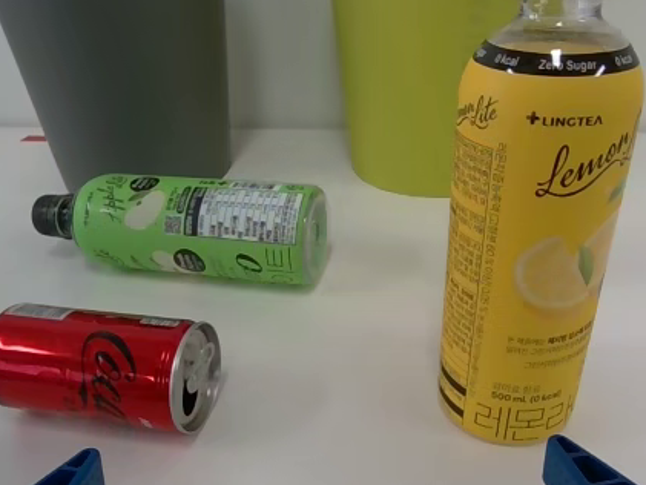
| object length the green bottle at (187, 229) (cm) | 21.0 |
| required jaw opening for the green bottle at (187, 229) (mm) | 63 |
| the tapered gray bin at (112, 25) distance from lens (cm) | 42.5 |
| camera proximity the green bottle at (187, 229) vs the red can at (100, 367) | red can |
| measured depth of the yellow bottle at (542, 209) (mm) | 208 |
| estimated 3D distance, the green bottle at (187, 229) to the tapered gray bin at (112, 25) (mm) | 172 |
